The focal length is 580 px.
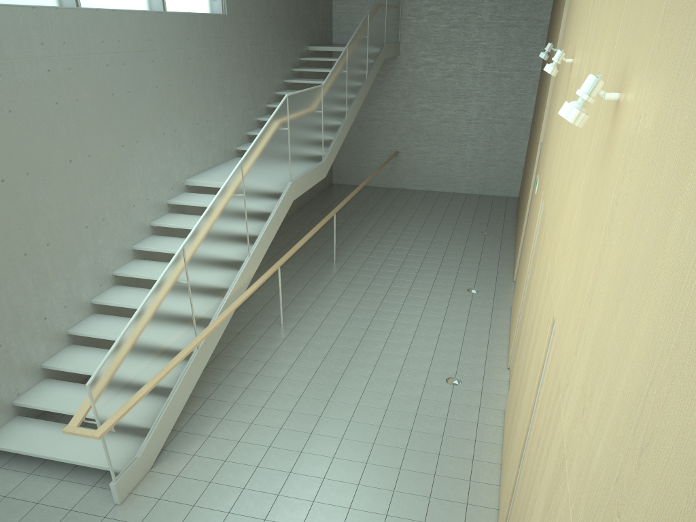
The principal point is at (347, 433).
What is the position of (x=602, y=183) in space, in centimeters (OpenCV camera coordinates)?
(105, -103, 237)

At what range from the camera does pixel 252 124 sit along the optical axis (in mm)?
9834

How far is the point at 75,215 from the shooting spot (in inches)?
238

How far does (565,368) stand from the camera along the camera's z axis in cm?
257

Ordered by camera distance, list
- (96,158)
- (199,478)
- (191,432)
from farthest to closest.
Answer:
(96,158)
(191,432)
(199,478)

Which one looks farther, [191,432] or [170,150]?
[170,150]

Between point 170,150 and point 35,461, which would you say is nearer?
point 35,461

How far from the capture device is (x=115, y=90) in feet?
20.9

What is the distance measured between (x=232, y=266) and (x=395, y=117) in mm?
9608

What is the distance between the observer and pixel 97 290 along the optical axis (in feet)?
21.6

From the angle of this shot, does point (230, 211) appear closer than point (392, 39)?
Yes

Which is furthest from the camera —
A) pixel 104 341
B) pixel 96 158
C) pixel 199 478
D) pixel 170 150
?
pixel 170 150

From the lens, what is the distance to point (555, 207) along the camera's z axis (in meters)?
4.21

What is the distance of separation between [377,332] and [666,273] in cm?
654

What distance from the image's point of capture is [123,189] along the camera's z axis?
266 inches

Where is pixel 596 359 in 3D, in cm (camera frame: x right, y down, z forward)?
(83, -25, 193)

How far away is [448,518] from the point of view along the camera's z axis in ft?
15.9

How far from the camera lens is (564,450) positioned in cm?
226

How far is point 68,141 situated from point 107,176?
660mm

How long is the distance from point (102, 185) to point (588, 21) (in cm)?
501

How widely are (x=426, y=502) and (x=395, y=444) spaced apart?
0.88m

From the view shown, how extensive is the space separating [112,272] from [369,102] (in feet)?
31.8

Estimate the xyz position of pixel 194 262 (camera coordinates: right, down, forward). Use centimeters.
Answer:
(-148, -164, 554)
